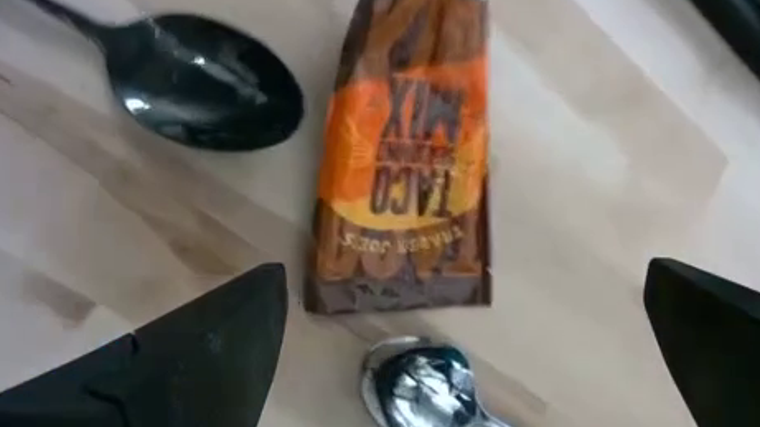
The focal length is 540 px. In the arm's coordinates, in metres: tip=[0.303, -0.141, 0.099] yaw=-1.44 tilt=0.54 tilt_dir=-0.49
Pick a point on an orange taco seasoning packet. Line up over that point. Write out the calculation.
Orange taco seasoning packet: at (401, 253)
Where the gripper would land: (368, 267)
Gap right in the picture ≈ 0.013 m
Gap up in the picture ≈ 0.005 m
Picture right, in the arm's axes = (cos(yaw), sin(yaw)) = (cos(-1.44), sin(-1.44)) = (0.130, -0.991)
Picture up, in the arm's axes = (-sin(yaw), cos(yaw)) = (0.991, 0.130)
Move = gap right × picture right + gap up × picture up = 0.013 × (0.130, -0.991) + 0.005 × (0.991, 0.130) = (0.007, -0.012) m
Target = tip + move = (0.303, -0.141) + (0.007, -0.012) = (0.310, -0.153) m
Length of the move = √(0.007² + (-0.012)²) = 0.014 m
Lined up to begin with (within 0.02 m)? 0.014 < 0.02, so yes
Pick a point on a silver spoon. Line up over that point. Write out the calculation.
Silver spoon: at (419, 384)
Where the gripper would land: (368, 267)
Gap right in the picture ≈ 0.018 m
Gap up in the picture ≈ -0.045 m
Picture right, in the arm's axes = (cos(yaw), sin(yaw)) = (cos(-1.44), sin(-1.44)) = (0.130, -0.991)
Picture up, in the arm's axes = (-sin(yaw), cos(yaw)) = (0.991, 0.130)
Move = gap right × picture right + gap up × picture up = 0.018 × (0.130, -0.991) + (-0.045) × (0.991, 0.130) = (-0.042, -0.024) m
Target = tip + move = (0.303, -0.141) + (-0.042, -0.024) = (0.261, -0.165) m
Length of the move = √((-0.042)² + (-0.024)²) = 0.048 m
Lined up to begin with (within 0.02 m)? 0.048 ≥ 0.02, so no
